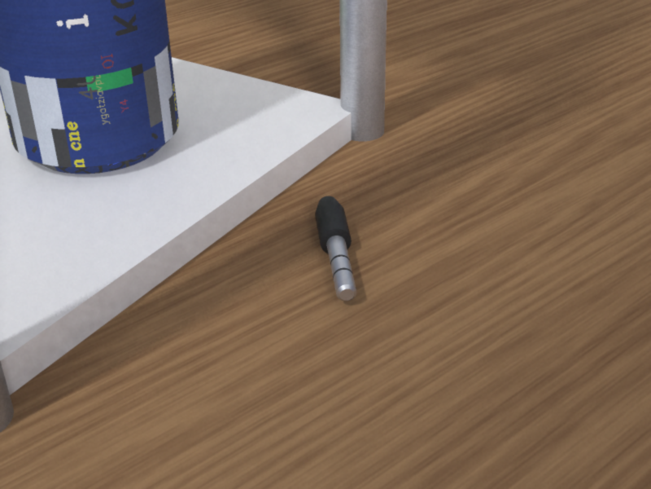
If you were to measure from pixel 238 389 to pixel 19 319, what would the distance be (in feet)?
0.22

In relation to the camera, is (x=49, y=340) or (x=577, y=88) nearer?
(x=49, y=340)

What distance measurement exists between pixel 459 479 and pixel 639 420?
5.4 centimetres

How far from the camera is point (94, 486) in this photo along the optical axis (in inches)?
8.90

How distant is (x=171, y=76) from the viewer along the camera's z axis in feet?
1.12

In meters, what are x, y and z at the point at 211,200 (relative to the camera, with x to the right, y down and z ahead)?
(-0.039, -0.015, 0.317)

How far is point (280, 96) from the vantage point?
0.39 m

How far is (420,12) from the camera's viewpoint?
1.683 ft

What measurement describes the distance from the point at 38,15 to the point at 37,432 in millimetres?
136

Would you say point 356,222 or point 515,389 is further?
point 356,222

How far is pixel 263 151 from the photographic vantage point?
0.35 m

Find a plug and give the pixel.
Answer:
[336, 244]

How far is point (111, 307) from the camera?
28.1 centimetres

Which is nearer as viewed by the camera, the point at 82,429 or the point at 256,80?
the point at 82,429

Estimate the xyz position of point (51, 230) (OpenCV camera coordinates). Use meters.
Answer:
(-0.091, -0.005, 0.303)

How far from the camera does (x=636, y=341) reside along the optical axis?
27.0 centimetres

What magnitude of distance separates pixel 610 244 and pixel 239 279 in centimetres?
12.7

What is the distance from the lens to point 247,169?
0.34m
